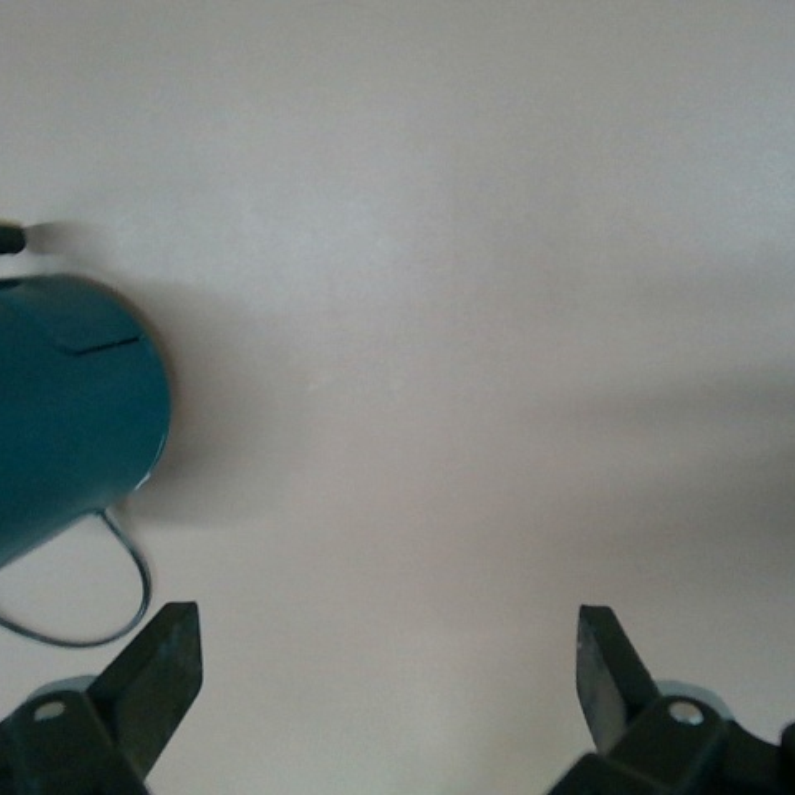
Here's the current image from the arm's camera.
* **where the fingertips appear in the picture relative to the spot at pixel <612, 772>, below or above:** above
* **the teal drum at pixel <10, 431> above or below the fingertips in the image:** above
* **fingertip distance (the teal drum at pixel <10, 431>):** 369 mm
